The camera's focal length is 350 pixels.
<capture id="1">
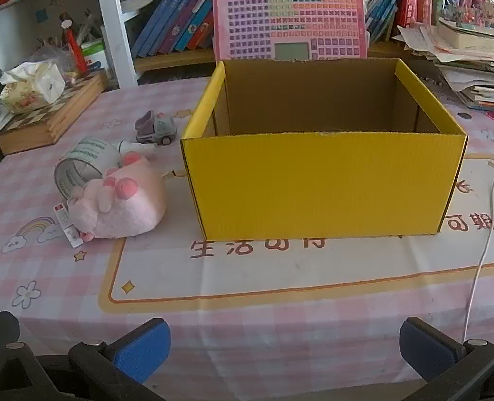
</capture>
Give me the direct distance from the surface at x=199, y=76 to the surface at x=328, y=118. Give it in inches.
16.4 in
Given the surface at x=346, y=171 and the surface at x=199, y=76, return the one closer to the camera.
the surface at x=346, y=171
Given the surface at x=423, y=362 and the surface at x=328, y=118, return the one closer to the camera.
the surface at x=423, y=362
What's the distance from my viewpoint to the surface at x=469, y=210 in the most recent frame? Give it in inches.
14.1 in
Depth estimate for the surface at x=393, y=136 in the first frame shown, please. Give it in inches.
10.6 in
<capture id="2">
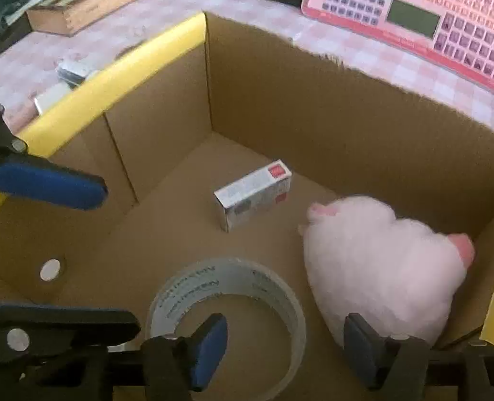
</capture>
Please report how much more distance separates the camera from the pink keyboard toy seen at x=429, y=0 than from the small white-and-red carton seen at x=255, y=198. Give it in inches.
5.3 in
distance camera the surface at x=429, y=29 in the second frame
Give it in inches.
15.7 in
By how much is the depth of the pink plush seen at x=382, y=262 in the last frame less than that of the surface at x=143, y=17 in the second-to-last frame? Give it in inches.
23.6 in
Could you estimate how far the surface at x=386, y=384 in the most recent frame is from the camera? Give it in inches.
2.6 in
